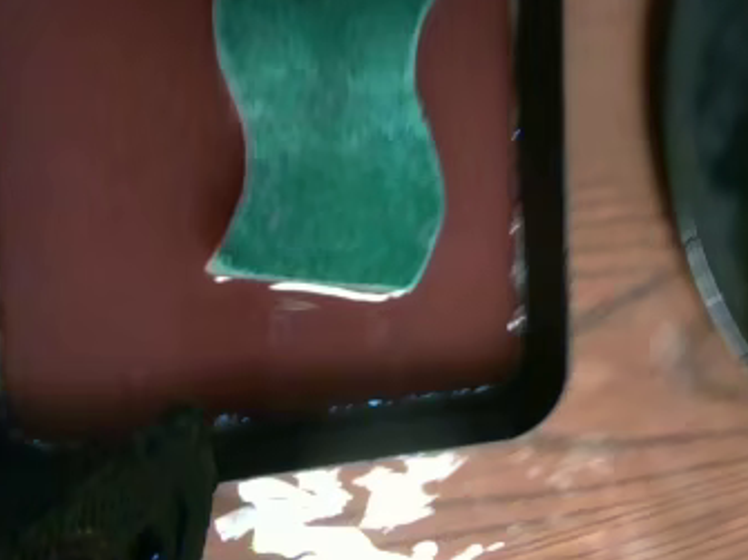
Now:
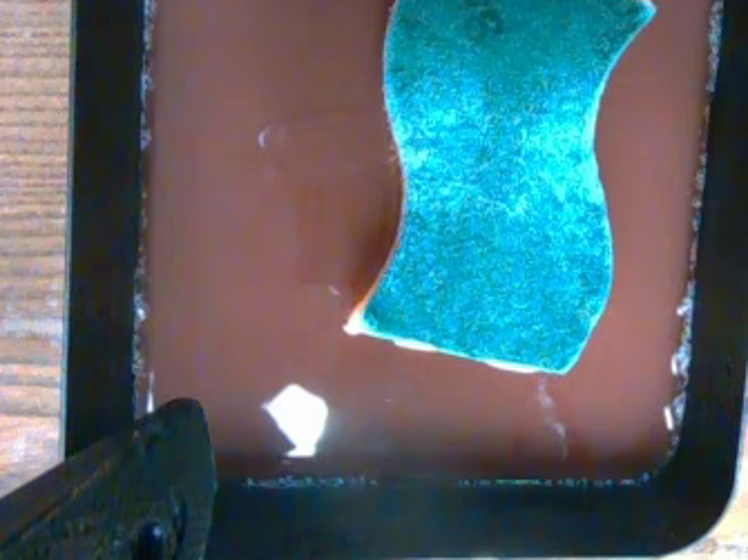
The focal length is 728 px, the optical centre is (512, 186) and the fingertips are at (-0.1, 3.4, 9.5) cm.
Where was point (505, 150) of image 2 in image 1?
[334, 95]
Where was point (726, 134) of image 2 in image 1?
[530, 73]
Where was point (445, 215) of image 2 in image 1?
[285, 158]
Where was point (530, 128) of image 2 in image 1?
[354, 74]
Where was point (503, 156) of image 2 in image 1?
[333, 100]
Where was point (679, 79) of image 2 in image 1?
[486, 30]
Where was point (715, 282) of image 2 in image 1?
[538, 203]
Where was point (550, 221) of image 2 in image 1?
[382, 156]
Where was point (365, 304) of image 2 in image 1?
[219, 248]
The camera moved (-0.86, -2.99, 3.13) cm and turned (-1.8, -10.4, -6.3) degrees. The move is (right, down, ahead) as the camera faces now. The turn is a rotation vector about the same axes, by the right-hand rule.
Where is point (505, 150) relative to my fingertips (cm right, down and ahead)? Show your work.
Match in image 1: (334, 95)
Lens distortion: small
With the camera's turn undone = (334, 95) rotated by (1.8, 10.4, 6.3) degrees = (481, 63)
Parallax in y = 63 - 150 = -87 px
Pixels from centre = 63 - 186 = -123 px
Depth = (focal length × move down - pixels from centre × move ahead) / parallax = (728 × (-2.99) - (-123) × 3.13) / (-87) = (-2176.72 - (-384.99)) / (-87) = -1791.73 / (-87) = 20.6 cm
Right of the camera = (x - centre x) × depth / focal length = (505 - 512) × 20.6 / 728 = -0.2 cm
Down from the camera = (y - centre y) × depth / focal length = (150 - 186) × 20.6 / 728 = -1.0 cm
From the fingertips = (right, down, depth) - fingertips = (-0.2, -1.0, 20.6) - (-0.1, 3.4, 9.5) = (-0.1, -4.4, 11.1) cm
Between the fingers? no
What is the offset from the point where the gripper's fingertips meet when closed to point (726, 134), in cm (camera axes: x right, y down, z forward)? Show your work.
Match in image 1: (530, 73)
Lens distortion: small
With the camera's turn undone = (530, 73) rotated by (1.8, 10.4, 6.3) degrees = (679, 57)
Parallax in y = 57 - 134 = -77 px
Pixels from centre = 57 - 186 = -129 px
Depth = (focal length × move down - pixels from centre × move ahead) / parallax = (728 × (-2.99) - (-129) × 3.13) / (-77) = (-2176.72 - (-403.77)) / (-77) = -1772.95 / (-77) = 23.0 cm
Right of the camera = (x - centre x) × depth / focal length = (726 - 512) × 23.0 / 728 = 6.8 cm
Down from the camera = (y - centre y) × depth / focal length = (134 - 186) × 23.0 / 728 = -1.6 cm
From the fingertips = (right, down, depth) - fingertips = (6.8, -1.6, 23.0) - (-0.1, 3.4, 9.5) = (6.9, -5.0, 13.5) cm
Between the fingers? no
